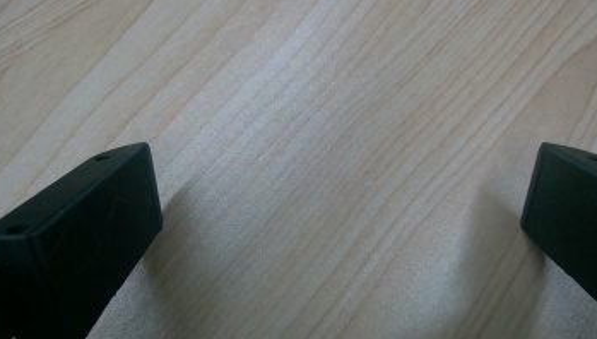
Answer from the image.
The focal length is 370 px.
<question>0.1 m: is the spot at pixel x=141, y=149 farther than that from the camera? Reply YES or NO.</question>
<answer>NO</answer>
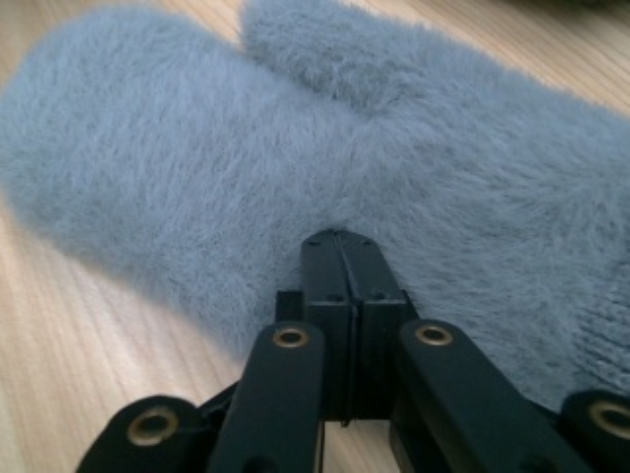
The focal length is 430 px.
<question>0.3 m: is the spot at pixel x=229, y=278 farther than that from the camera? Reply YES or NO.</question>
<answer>NO</answer>
